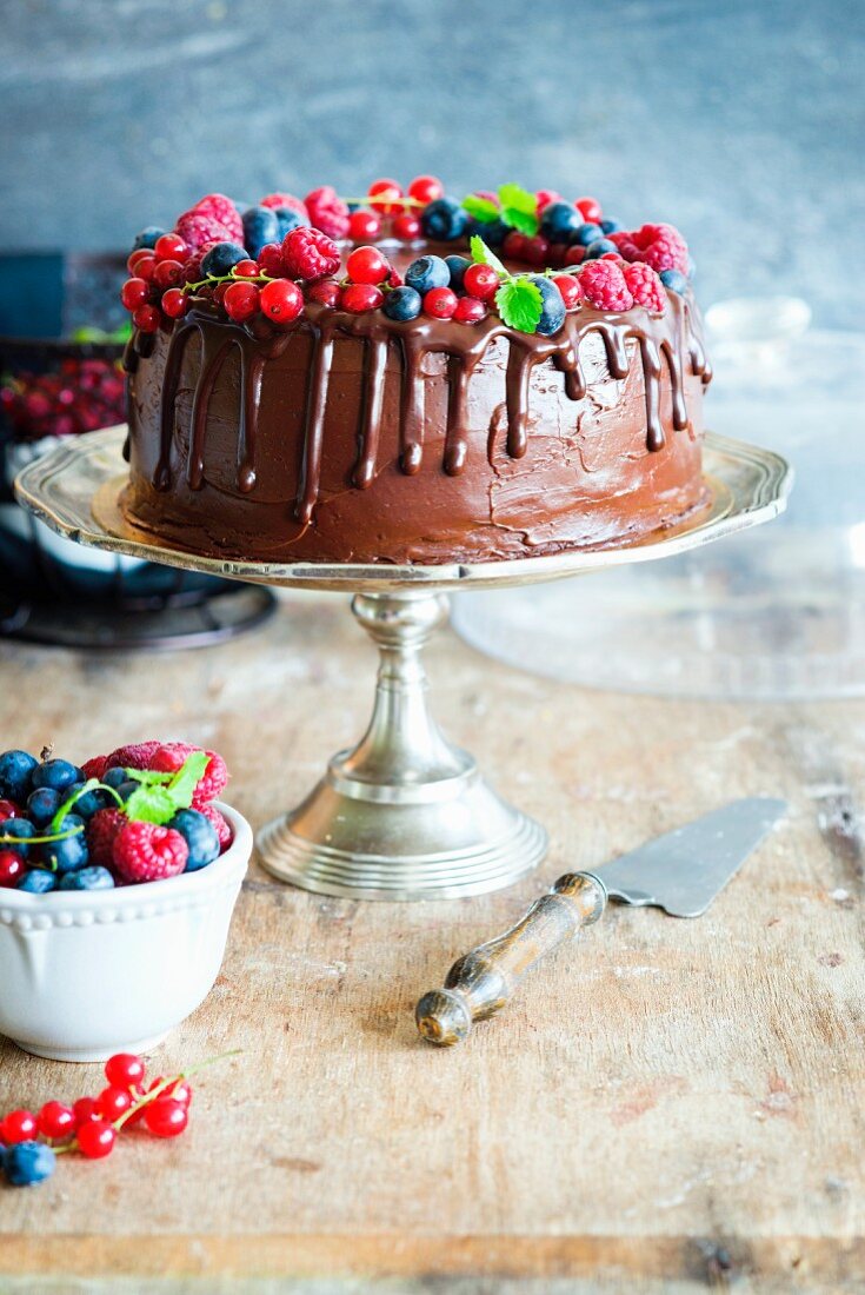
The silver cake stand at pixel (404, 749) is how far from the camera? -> 34.9 in
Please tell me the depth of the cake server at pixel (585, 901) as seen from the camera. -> 31.2 in
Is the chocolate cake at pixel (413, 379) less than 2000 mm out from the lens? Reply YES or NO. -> YES
